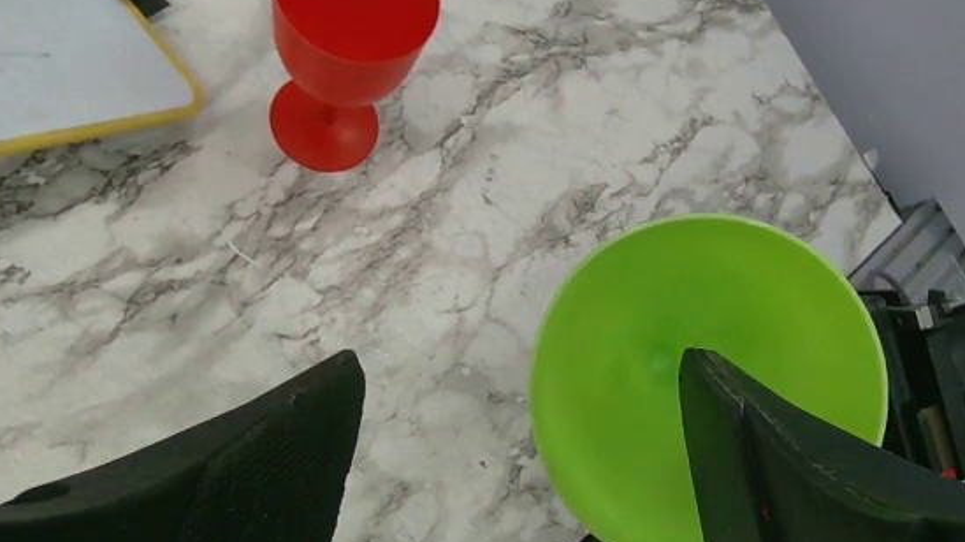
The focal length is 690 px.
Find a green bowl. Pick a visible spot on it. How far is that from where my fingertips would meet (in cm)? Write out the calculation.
Where the fingertips would meet: at (521, 364), depth ~ 14.9 cm
Green bowl: at (730, 285), depth ~ 17.7 cm
Ahead = object depth - fingertip depth = 17.7 - 14.9 = 2.8 cm
Right of the fingertips ~ 5.2 cm
Down from the fingertips ~ -1.7 cm
Total distance = sqrt(ahead**2 + right**2 + down**2) = sqrt(2.8**2 + 5.2**2 + (-1.7)**2) = 6.1 cm
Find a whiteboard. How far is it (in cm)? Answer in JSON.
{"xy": [78, 65], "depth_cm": 37.3}
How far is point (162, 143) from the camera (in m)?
0.441
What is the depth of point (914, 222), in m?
0.738
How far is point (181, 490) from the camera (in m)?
0.077
